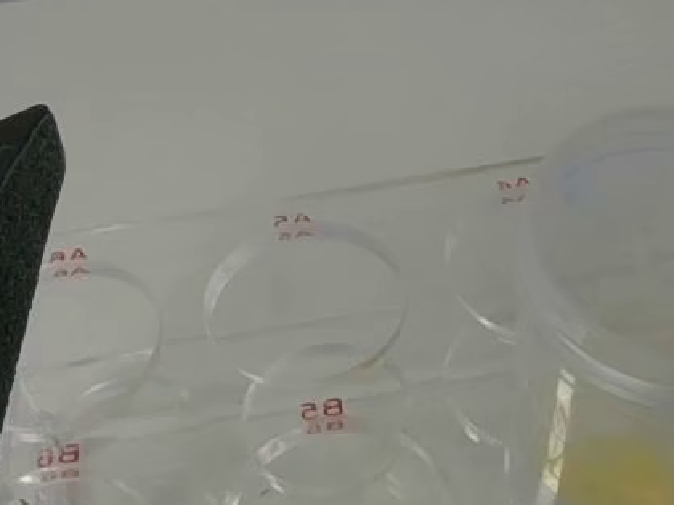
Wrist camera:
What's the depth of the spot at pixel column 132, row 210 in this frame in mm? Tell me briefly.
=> That's 282 mm.
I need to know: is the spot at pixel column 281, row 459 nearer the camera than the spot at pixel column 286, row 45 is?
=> yep
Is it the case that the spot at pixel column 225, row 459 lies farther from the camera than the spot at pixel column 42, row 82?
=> nope
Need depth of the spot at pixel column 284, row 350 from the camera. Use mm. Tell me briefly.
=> Estimated at 246 mm.
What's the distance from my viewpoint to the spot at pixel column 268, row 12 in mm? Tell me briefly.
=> Looks like 335 mm.
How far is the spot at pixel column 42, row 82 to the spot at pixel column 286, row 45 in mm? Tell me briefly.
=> It's about 76 mm.
